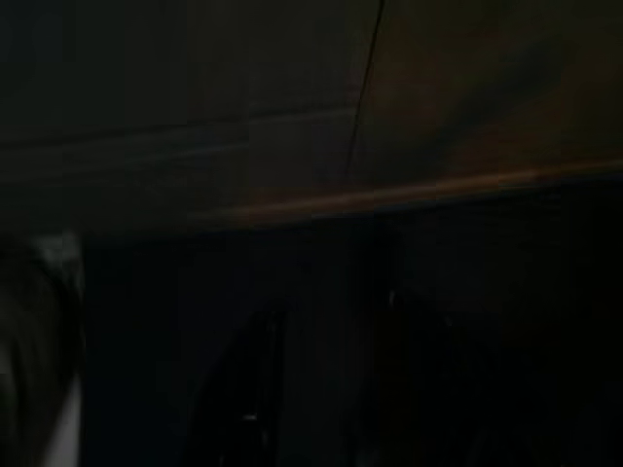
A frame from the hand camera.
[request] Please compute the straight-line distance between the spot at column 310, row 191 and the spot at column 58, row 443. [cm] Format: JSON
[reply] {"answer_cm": 48.6}
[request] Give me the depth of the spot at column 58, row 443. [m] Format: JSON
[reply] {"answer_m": 0.533}
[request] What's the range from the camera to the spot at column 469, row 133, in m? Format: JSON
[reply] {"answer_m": 0.446}
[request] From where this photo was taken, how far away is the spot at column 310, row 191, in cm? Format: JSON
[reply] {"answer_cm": 53.8}
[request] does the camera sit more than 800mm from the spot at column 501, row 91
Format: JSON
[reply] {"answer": false}
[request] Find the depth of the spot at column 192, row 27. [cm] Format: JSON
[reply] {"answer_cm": 24.1}
